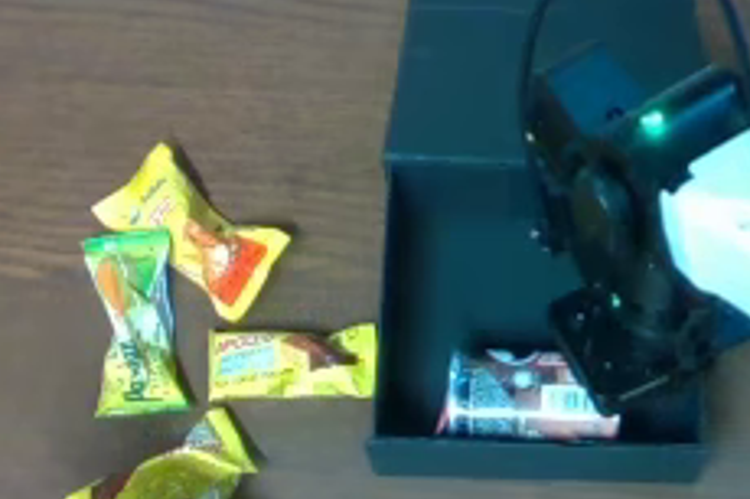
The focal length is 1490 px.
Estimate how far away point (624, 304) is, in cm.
74.6
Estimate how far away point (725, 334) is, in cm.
78.6
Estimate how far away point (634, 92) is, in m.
0.701
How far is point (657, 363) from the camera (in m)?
0.778
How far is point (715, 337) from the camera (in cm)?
78.5
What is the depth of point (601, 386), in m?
0.771
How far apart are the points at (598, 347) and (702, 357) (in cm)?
5.5
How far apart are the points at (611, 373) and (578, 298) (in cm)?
4.7
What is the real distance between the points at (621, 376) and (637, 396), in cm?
1.4
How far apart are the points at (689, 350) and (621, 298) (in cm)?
5.3
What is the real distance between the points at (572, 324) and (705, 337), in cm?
7.1
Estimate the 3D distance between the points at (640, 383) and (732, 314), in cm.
6.4
